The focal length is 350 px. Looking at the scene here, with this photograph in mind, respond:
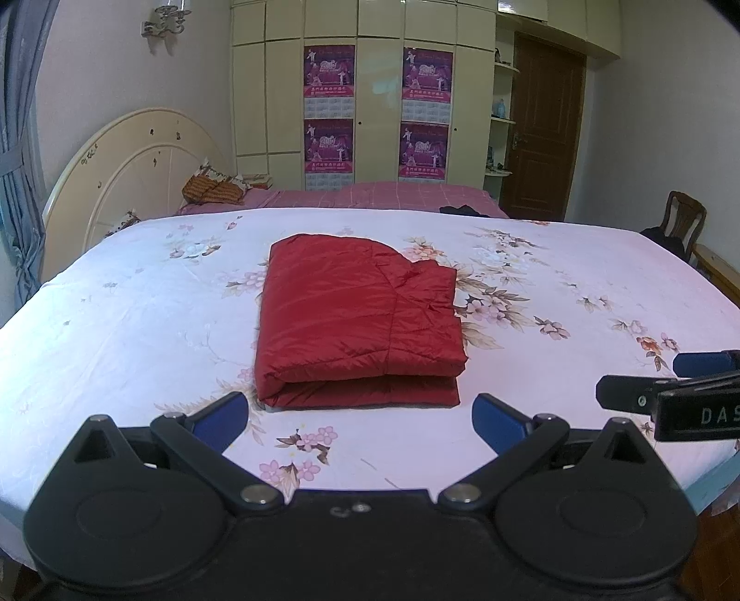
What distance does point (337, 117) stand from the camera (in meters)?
2.423

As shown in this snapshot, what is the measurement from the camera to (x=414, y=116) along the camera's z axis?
2415mm

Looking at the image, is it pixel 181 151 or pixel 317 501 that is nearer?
pixel 317 501

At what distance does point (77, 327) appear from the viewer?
0.434 metres

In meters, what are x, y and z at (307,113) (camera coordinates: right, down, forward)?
(-0.461, -1.630, 2.399)

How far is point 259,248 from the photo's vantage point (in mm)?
691

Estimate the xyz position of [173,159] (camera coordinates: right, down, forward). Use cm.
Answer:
(-109.2, -88.4, 158.5)

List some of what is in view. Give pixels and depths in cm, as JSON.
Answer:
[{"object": "red garment", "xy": [356, 324], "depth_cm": 36.1}, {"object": "floral bedsheet", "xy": [116, 324], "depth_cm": 45.0}]

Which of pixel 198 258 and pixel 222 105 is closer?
pixel 198 258

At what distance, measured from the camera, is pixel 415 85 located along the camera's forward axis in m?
2.260

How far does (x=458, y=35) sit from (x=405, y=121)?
91.3 cm

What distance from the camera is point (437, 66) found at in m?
2.155

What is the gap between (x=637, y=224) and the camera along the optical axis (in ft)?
7.142

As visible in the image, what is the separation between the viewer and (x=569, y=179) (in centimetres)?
302.9

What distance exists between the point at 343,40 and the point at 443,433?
9.330 feet

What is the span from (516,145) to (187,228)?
3.226 m

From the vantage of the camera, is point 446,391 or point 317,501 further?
point 446,391

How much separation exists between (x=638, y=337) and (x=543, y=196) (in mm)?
3322
